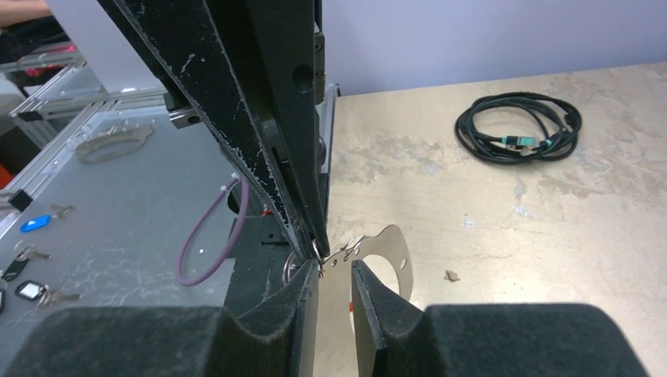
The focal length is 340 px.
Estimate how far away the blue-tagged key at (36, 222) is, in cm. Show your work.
True span ≈ 4.5 cm
Edge pixels: (21, 228), (50, 218)
Apparent span = √((50 - 21)² + (228 - 218)²) = 31 px
Depth = focal length · true span / apparent span = 340 · 4.5 / 31 = 49.4 cm
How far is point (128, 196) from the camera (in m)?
0.55
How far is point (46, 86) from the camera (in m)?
1.06
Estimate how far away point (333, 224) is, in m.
0.46
